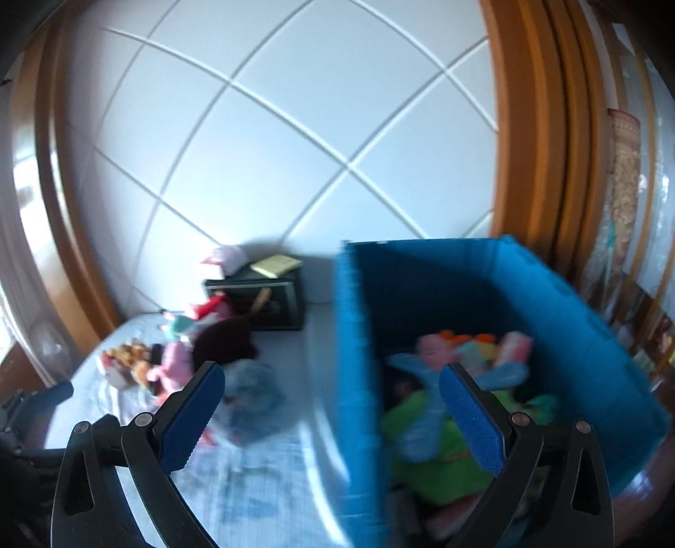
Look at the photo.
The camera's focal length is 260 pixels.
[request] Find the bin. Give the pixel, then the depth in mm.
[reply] (549, 304), 359 millimetres
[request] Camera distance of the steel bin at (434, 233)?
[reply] I can't answer that: there isn't a steel bin in the photo.
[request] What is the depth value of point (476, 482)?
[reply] Around 232 millimetres.
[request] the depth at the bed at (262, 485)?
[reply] That's 379 millimetres.
